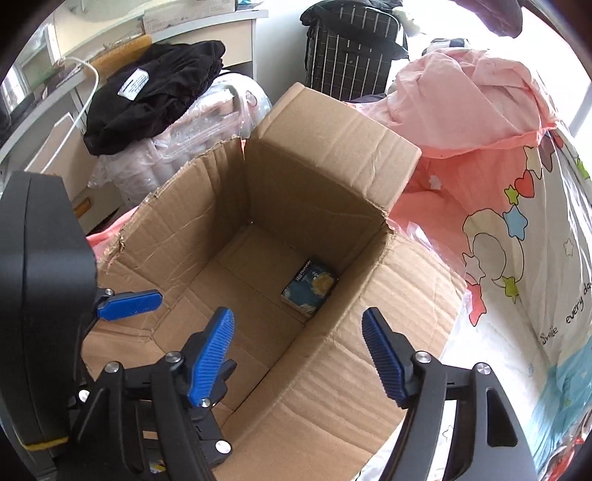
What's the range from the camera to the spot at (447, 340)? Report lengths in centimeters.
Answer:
12.9
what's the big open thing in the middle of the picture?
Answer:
a cardboard box
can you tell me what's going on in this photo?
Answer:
a black robot gripper is held over an open cardboard box with a small packet inside, with patterned fabric on the right and a cluttered desk and bags behind it.
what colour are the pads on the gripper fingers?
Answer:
blue
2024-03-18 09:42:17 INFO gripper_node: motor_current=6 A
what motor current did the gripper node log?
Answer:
the logged motor current was 6 A.
